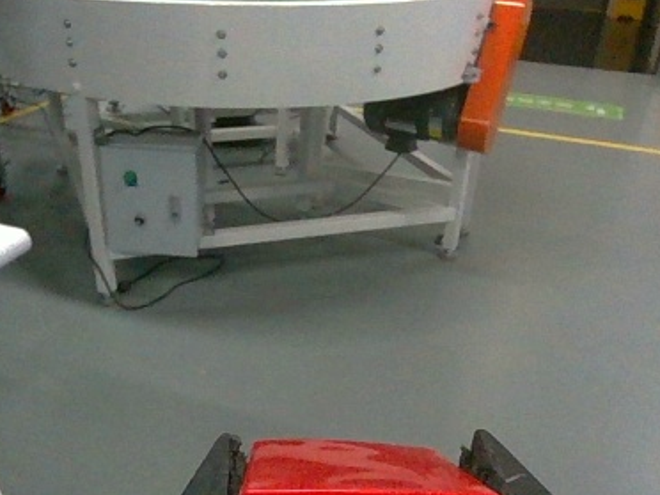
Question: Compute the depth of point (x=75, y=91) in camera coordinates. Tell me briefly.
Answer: Looks like 176 centimetres.

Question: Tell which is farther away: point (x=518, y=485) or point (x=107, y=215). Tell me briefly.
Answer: Point (x=107, y=215) is the more distant one.

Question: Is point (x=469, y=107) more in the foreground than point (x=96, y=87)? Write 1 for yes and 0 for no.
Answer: 0

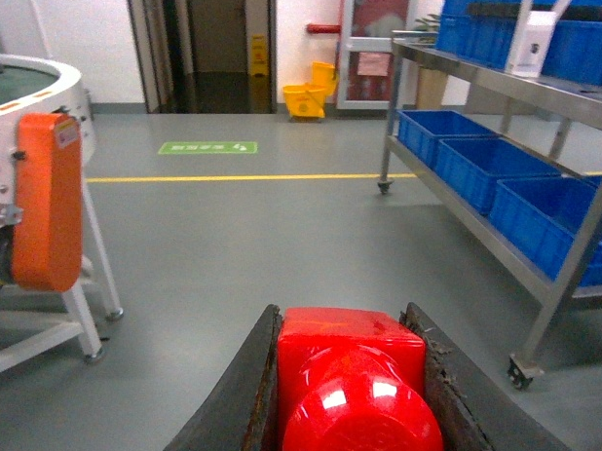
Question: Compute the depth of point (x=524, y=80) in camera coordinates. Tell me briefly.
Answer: Looks like 121 centimetres.

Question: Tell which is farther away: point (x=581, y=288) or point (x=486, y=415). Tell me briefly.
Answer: Point (x=581, y=288) is the more distant one.

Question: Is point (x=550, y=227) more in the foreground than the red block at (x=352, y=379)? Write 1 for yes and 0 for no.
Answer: 0

